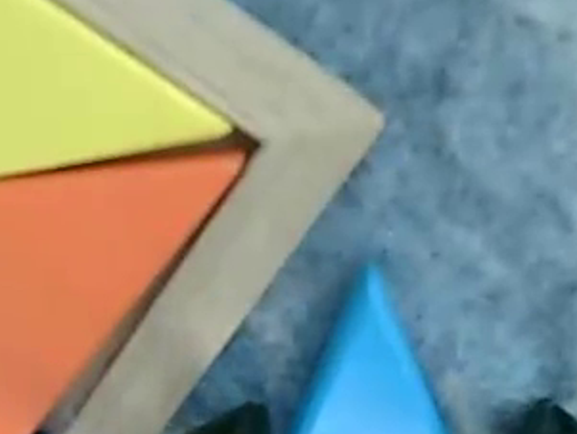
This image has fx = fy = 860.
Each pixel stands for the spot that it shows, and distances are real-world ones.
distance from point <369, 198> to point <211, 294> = 2cm
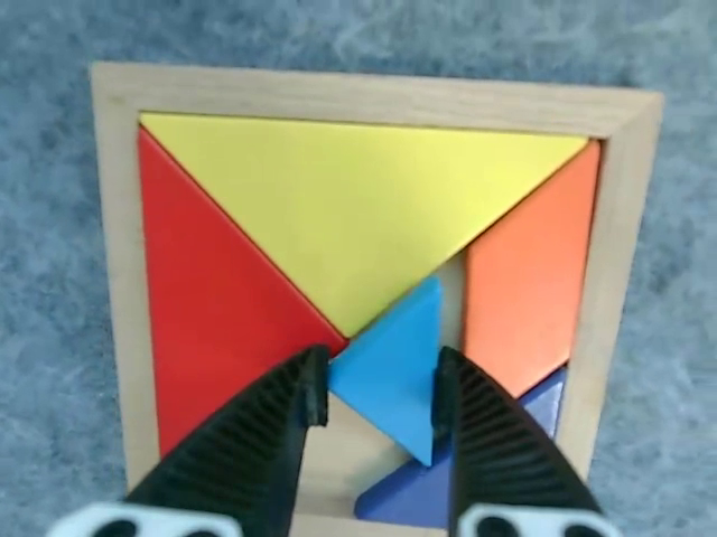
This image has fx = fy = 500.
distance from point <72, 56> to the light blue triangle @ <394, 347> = 10cm
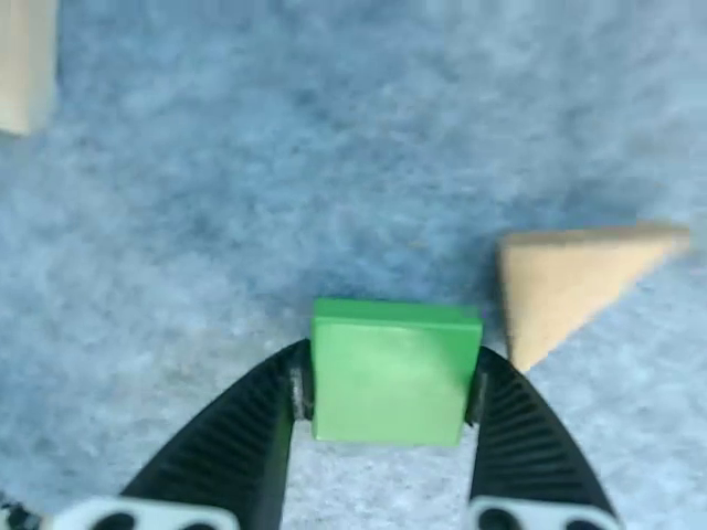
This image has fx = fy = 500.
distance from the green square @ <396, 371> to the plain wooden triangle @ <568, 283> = 4cm
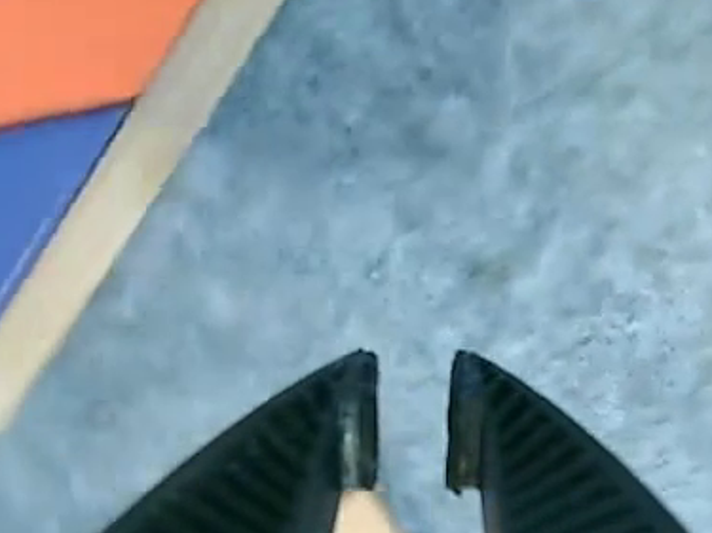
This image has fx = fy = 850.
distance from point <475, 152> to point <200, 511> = 8cm
